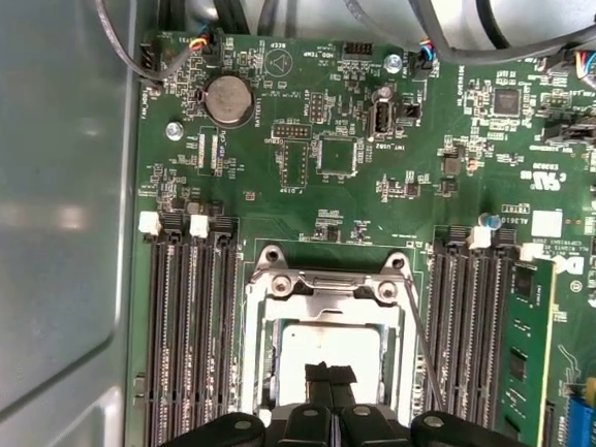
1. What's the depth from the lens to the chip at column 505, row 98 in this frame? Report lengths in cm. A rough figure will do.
18 centimeters
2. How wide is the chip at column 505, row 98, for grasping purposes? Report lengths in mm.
12 millimeters
